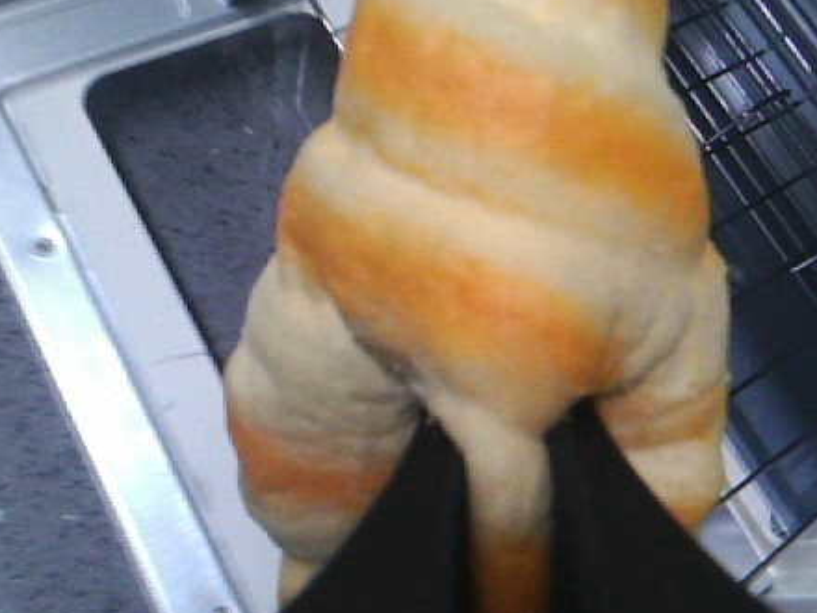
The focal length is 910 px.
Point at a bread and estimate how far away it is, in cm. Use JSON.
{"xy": [494, 257], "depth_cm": 10.4}
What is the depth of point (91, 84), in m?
0.310
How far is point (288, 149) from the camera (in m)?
0.359
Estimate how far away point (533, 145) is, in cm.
10.9
